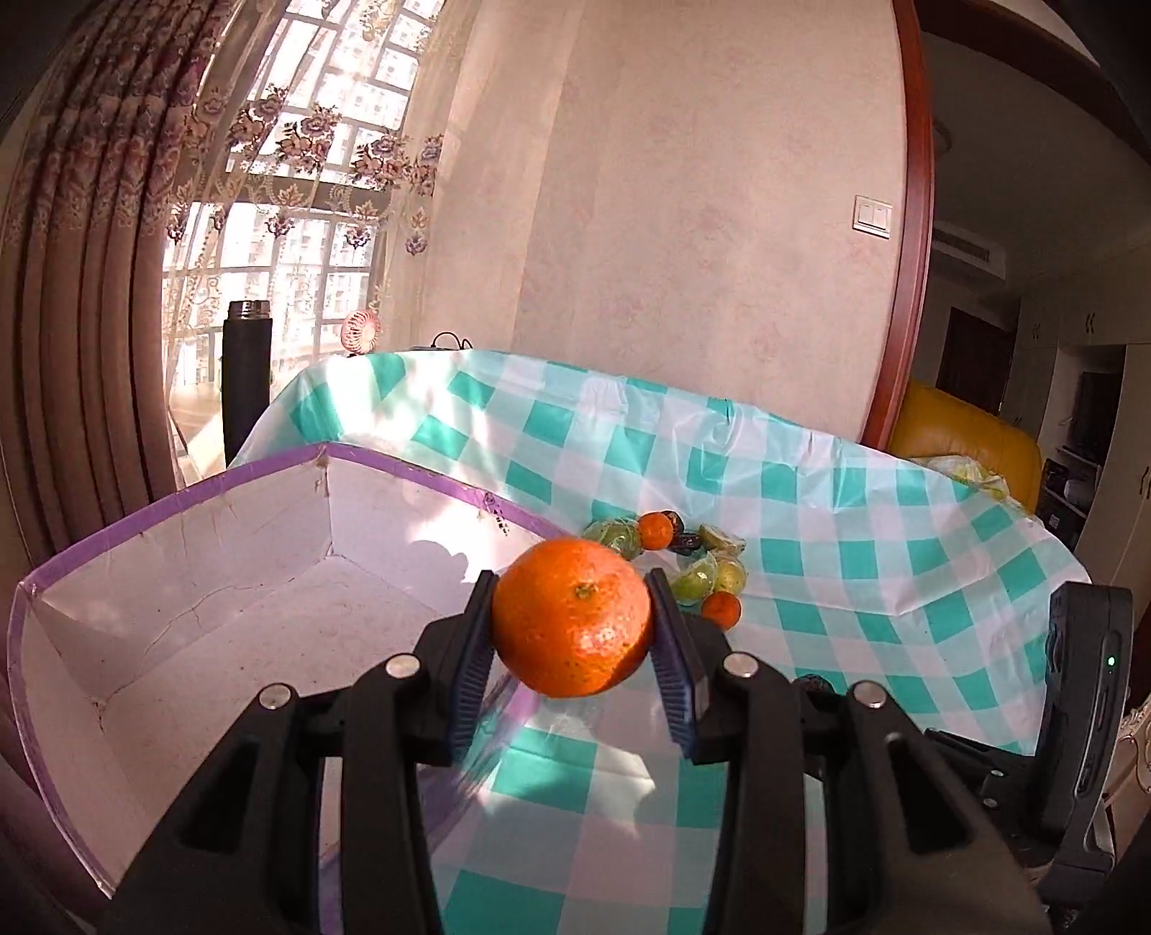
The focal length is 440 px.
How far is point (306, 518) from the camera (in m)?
0.334
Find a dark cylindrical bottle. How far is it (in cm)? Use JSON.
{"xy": [247, 382], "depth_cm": 40.1}
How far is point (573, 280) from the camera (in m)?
1.086
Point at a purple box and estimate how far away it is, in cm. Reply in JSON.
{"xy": [216, 562], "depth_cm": 25.5}
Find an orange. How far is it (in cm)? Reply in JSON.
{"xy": [574, 619], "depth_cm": 9.4}
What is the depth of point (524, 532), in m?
0.298
